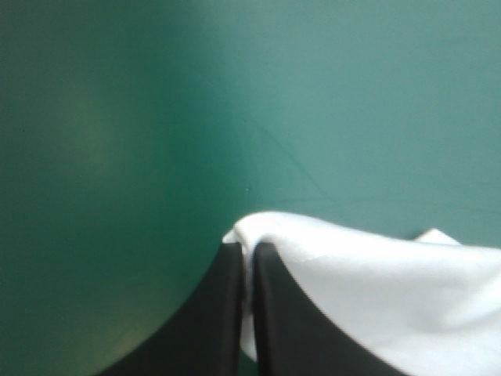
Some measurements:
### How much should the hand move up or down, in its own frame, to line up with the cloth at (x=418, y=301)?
Down by 3 in.

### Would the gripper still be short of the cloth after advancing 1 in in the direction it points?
Yes.

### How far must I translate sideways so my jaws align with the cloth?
Right by 4 in.

